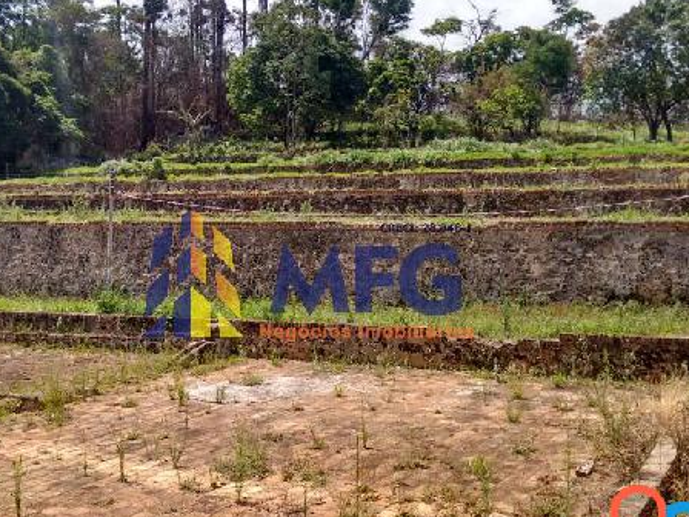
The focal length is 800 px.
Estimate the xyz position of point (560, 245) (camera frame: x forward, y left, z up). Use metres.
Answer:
(13.20, -3.51, 0.21)

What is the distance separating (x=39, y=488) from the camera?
5973 millimetres

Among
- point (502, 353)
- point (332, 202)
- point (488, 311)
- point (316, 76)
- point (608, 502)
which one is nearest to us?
point (608, 502)

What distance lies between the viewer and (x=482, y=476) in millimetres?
6087

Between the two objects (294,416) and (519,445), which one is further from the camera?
(294,416)

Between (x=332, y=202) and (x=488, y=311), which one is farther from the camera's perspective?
(x=332, y=202)

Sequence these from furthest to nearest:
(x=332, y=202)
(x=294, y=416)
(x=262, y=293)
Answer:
(x=332, y=202) > (x=262, y=293) > (x=294, y=416)

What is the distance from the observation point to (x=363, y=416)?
8.10 meters

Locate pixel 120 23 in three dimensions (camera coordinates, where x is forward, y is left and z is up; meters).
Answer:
(40.40, 11.35, 11.89)

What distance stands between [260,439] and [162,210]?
45.6 feet

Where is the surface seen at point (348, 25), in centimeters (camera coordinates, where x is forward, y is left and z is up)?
(3822, -17, 1104)

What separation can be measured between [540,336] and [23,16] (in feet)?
124

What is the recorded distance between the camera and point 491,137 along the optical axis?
30768 mm

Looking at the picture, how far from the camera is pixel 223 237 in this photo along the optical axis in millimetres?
15605

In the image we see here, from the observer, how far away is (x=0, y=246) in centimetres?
1755

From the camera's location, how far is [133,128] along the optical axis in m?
37.4

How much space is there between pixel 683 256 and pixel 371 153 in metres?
14.6

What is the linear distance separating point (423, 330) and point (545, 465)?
15.9 feet

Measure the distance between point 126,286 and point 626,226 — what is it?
9576 millimetres

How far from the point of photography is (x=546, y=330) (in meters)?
11.0

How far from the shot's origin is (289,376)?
10.4 metres

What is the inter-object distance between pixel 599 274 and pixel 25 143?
27.4 meters
